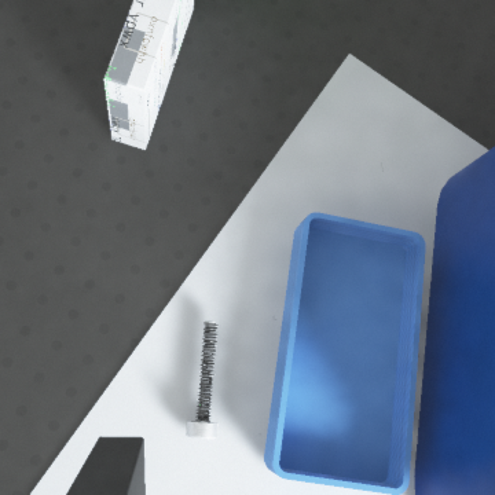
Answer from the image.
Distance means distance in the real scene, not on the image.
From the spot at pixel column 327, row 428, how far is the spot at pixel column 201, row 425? 7 cm
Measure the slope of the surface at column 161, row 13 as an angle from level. 1°
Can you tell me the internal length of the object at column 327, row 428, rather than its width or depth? 13 cm
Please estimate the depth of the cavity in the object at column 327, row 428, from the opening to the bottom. 2 cm
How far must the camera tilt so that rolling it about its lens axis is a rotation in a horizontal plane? 17°
